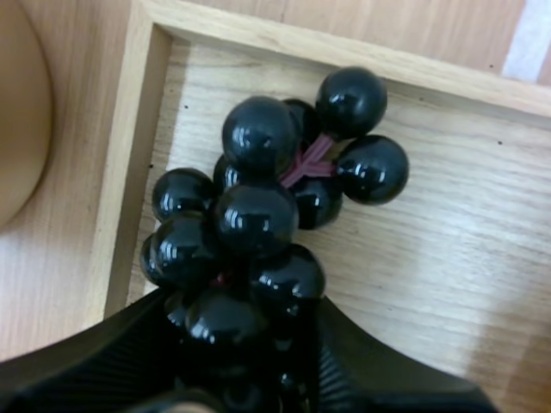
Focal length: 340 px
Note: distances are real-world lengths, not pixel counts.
[INFO] direct distance the spot at [265, 272]–the spot at [298, 14]: 9 cm
[INFO] direct distance the spot at [126, 291]–the spot at [44, 46]: 10 cm
[INFO] direct distance the spot at [451, 157]–the spot at [536, 87]: 3 cm
[INFO] the spot at [451, 157] observed depth: 11 cm
[INFO] the spot at [536, 87] camera distance: 9 cm
[INFO] lens-to-spot at [265, 272] distance: 9 cm
